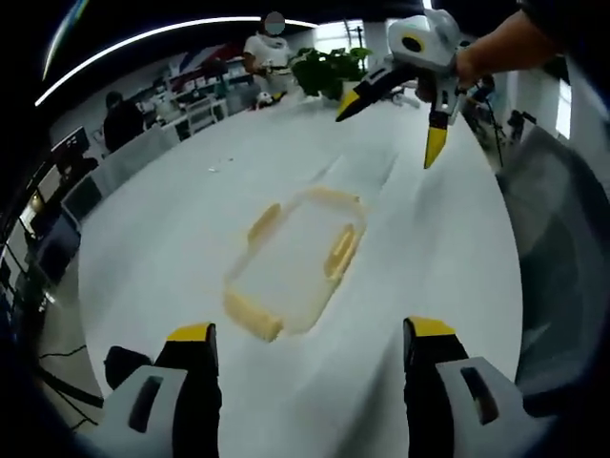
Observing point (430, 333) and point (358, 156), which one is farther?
point (358, 156)

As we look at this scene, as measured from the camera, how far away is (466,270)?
0.567 feet

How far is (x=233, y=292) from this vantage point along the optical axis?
0.637 ft

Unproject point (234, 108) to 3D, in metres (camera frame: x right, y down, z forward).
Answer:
(-1.077, -1.734, 2.384)

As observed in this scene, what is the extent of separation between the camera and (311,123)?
1.879 ft

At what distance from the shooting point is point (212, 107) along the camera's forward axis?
2284mm

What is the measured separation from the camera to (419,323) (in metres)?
0.089

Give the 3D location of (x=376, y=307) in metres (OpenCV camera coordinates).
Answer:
(0.061, 0.071, 0.167)

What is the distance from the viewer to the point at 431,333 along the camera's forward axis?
0.078 metres

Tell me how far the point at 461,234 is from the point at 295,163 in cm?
31.1

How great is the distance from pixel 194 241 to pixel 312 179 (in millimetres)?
208

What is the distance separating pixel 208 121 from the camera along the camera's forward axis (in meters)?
2.352

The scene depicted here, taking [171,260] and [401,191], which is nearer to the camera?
[171,260]

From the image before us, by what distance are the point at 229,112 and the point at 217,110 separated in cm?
19.4

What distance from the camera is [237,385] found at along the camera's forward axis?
12.7 centimetres

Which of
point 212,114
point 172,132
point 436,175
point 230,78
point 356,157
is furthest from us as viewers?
point 230,78

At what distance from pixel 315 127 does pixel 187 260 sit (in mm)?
489
